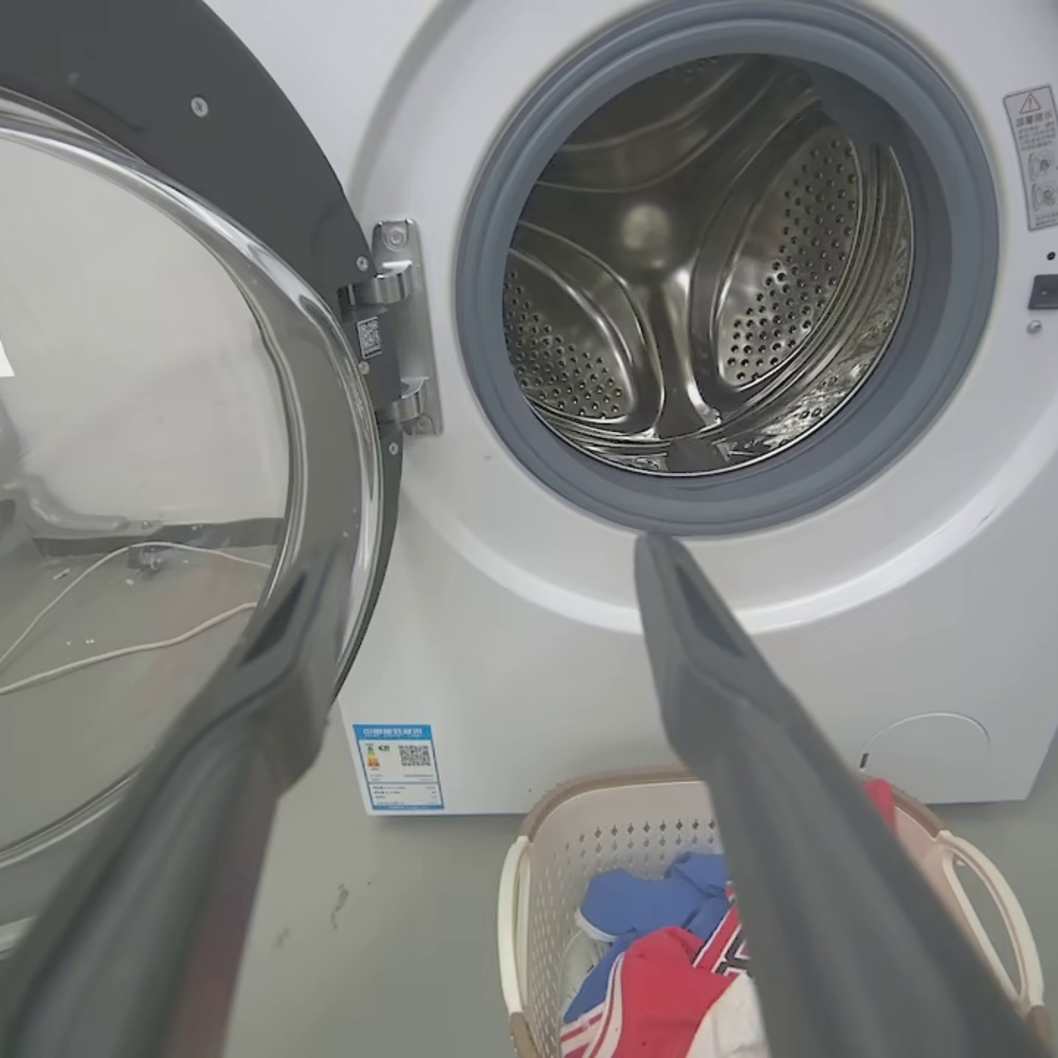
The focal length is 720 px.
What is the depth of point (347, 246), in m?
0.394
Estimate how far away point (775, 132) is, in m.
0.715
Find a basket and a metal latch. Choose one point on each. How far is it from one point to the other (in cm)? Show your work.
Basket: at (619, 820), depth ≈ 55.8 cm
Metal latch: at (390, 325), depth ≈ 45.7 cm
Offset in the image plane ≈ 39.4 cm
Depth offset = 55.8 − 45.7 = 10.1 cm
Straight-line distance = √(offset in the image plane² + depth offset²) = √(39.4² + 10.1²) = 40.7 cm
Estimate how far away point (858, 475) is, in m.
0.508
